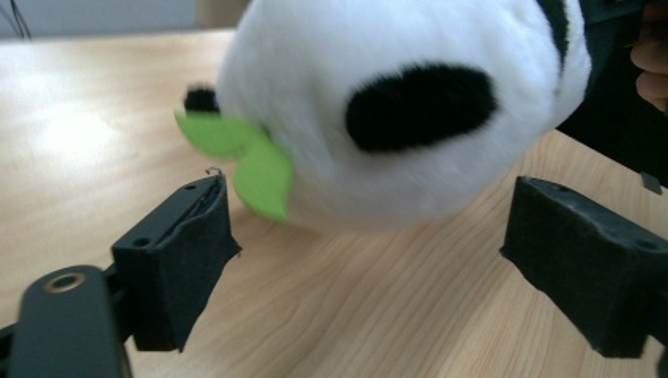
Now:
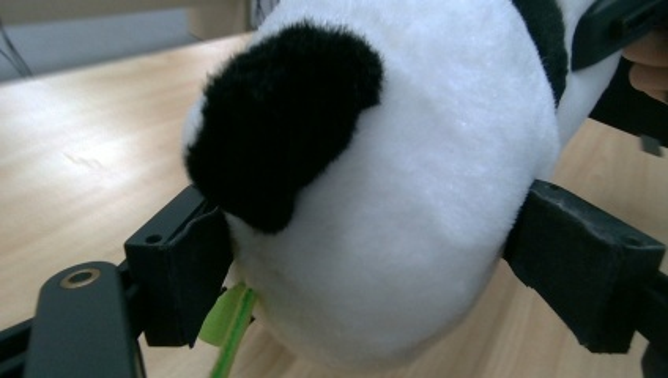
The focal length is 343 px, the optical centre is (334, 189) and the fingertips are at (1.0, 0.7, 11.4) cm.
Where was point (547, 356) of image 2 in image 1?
[570, 364]
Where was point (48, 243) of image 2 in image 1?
[77, 204]
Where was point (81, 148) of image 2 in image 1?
[115, 114]
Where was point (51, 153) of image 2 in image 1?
[83, 115]
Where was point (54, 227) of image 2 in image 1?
[86, 188]
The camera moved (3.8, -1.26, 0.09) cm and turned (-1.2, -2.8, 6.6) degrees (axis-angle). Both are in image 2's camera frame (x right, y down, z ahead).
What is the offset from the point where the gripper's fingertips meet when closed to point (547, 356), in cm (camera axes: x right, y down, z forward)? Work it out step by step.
In image 1: (570, 364)
Lens distortion: small
Corrected for the turn = (570, 364) rotated by (1.2, 2.8, -6.6) degrees = (612, 331)
Shift in x = 612 - 547 = 65 px
Pixels from centre = 612 - 334 = 278 px
Depth = (focal length * move right - pixels from centre * move ahead) / shift = (343 * 3.8 - 278 * 0.09) / 65 = (1303.4 - 25.02) / 65 = 1278.38 / 65 = 19.7 cm
Right of the camera ~ 12.4 cm
Down from the camera ~ 9.7 cm
From the fingertips = (right, down, depth) - fingertips = (12.4, 9.7, 19.7) - (1.0, 0.7, 11.4) = (11.4, 9.0, 8.3) cm
Is that point where the fingertips would close? no
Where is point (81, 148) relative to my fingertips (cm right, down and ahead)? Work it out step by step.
In image 1: (115, 114)
Lens distortion: small
Corrected for the turn = (115, 114) rotated by (1.2, 2.8, -6.6) degrees = (130, 133)
Shift in x = 130 - 81 = 49 px
Pixels from centre = 130 - 334 = -204 px
Depth = (focal length * move right - pixels from centre * move ahead) / shift = (343 * 3.8 - (-204) * 0.09) / 49 = (1303.4 - (-18.36)) / 49 = 1321.76 / 49 = 27.0 cm
Right of the camera ~ -20.2 cm
Down from the camera ~ -3.2 cm
From the fingertips = (right, down, depth) - fingertips = (-20.2, -3.2, 27.0) - (1.0, 0.7, 11.4) = (-21.2, -3.9, 15.6) cm
Is that point where the fingertips would close? no
